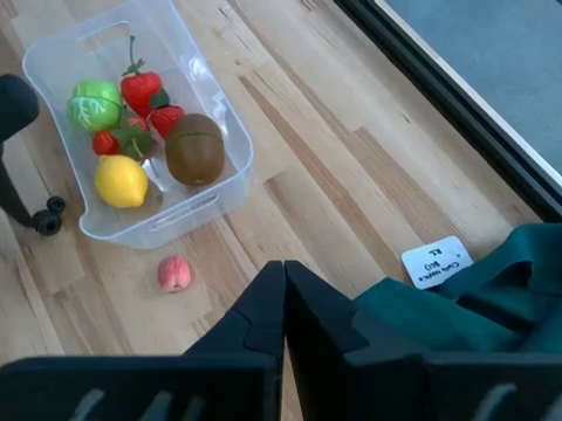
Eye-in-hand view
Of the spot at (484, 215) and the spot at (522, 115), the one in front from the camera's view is the spot at (484, 215).
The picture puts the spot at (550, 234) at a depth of 32.8 centimetres.
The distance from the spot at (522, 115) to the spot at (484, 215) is 129.1 centimetres.
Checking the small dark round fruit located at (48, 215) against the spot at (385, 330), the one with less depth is the spot at (385, 330).
